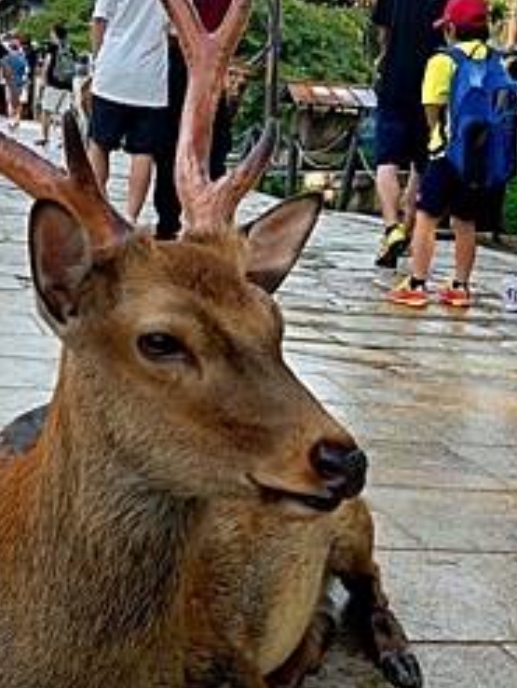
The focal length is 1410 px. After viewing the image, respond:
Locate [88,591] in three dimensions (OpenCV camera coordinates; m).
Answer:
(-0.24, 0.35, 1.97)

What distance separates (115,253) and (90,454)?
0.29 meters

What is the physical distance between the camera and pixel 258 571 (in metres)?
2.37

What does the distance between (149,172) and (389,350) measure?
2.20 meters

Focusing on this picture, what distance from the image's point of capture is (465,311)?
758 centimetres

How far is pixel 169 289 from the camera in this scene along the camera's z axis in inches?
77.2

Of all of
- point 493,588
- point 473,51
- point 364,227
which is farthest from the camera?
point 364,227

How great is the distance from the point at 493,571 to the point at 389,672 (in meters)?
0.74

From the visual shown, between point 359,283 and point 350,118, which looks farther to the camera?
point 350,118

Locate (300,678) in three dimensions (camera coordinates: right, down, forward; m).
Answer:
(0.08, 0.62, 2.60)

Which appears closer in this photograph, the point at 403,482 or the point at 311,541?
the point at 311,541

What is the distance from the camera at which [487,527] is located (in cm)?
367

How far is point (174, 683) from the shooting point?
2.05 meters

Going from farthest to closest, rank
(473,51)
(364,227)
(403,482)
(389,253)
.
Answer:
(364,227)
(389,253)
(473,51)
(403,482)

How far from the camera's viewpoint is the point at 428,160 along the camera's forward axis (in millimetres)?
7401

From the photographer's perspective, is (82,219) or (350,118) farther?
(350,118)

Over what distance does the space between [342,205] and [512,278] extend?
20.4ft

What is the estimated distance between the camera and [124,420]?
1.93 metres

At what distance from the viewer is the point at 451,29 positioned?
7.53m

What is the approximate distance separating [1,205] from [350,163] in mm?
5175

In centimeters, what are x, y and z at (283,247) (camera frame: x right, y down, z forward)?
(4, -16, 235)

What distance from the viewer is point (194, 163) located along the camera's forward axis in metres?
2.56

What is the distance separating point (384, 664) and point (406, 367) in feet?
10.6
